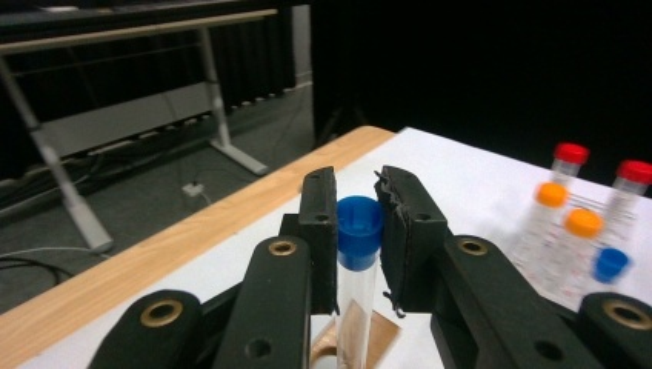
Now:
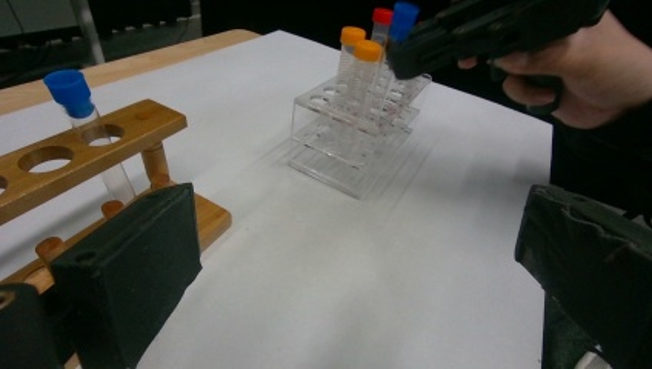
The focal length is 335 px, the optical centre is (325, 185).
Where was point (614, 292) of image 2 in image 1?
on the gripper
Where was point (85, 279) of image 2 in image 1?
on the gripper
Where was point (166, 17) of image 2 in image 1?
[275, 90]
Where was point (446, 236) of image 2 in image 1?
out of view
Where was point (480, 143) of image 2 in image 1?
out of view
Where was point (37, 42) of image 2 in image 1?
[179, 123]
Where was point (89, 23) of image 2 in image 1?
[220, 108]
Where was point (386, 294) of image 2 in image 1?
out of view
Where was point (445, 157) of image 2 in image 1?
out of view
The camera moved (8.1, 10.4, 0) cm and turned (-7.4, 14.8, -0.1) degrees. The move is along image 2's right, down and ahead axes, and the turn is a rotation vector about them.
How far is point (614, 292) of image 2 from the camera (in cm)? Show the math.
In image 1: it moves with the camera, so can't triangulate
Depth ≈ 6.2 cm
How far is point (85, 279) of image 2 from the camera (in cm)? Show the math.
In image 1: it moves with the camera, so can't triangulate
Depth ≈ 5.5 cm
